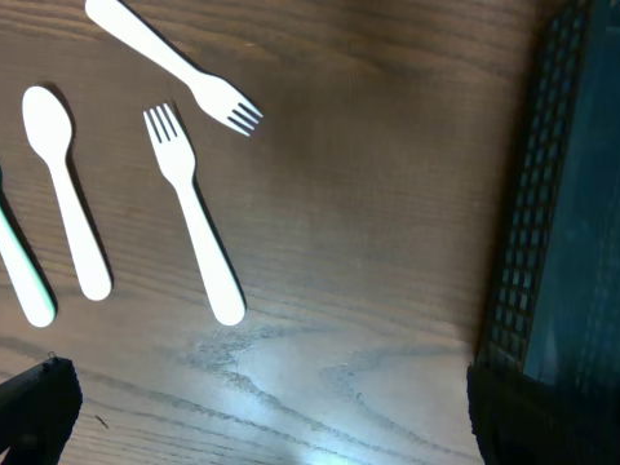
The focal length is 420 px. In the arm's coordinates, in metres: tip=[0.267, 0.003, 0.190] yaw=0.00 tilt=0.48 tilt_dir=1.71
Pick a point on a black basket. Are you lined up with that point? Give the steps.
Black basket: at (581, 317)
Spot straight below the gripper: (287, 287)
Gap right in the picture: about 0.196 m
Gap up in the picture: about -0.017 m
Picture right, in the arm's axes = (cos(yaw), sin(yaw)) = (cos(0.00), sin(0.00)) = (1.000, 0.000)
Picture up, in the arm's axes = (-sin(yaw), cos(yaw)) = (0.000, 1.000)
Move = gap right * picture right + gap up * picture up = 0.196 * (1.000, 0.000) + (-0.017) * (0.000, 1.000) = (0.196, -0.017) m
Goal = tip + move = (0.267, 0.003) + (0.196, -0.017) = (0.463, -0.014) m
Distance to move = sqrt(0.196^2 + (-0.017)^2) = 0.197 m
Lined up (within 0.02 m)? 0.197 >= 0.02, so no
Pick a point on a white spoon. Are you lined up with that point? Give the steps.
White spoon: at (48, 124)
Spot straight below the gripper: (287, 287)
Gap right in the picture: about -0.178 m
Gap up in the picture: about 0.118 m
Picture right, in the arm's axes = (cos(yaw), sin(yaw)) = (cos(0.00), sin(0.00)) = (1.000, 0.000)
Picture up, in the arm's axes = (-sin(yaw), cos(yaw)) = (0.000, 1.000)
Move = gap right * picture right + gap up * picture up = -0.178 * (1.000, 0.000) + 0.118 * (0.000, 1.000) = (-0.178, 0.118) m
Goal = tip + move = (0.267, 0.003) + (-0.178, 0.118) = (0.089, 0.121) m
Distance to move = sqrt((-0.178)^2 + 0.118^2) = 0.214 m
Lined up (within 0.02 m)? 0.214 >= 0.02, so no
